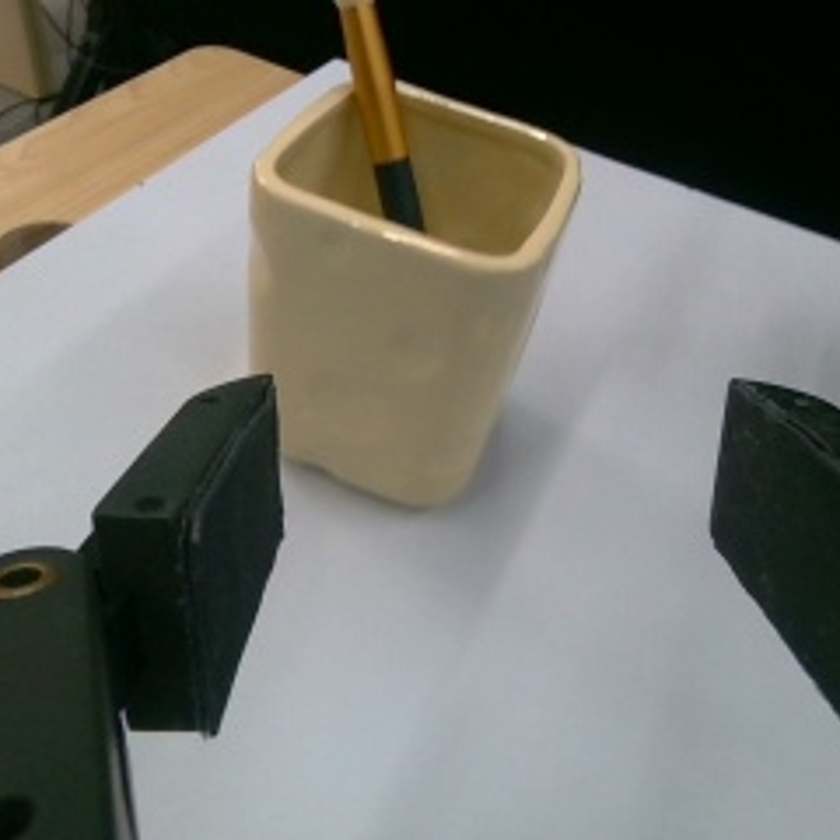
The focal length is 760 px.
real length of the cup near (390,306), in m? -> 0.127 m or so.
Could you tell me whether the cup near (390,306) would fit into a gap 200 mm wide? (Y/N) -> Y
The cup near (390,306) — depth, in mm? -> Its depth is about 205 mm.
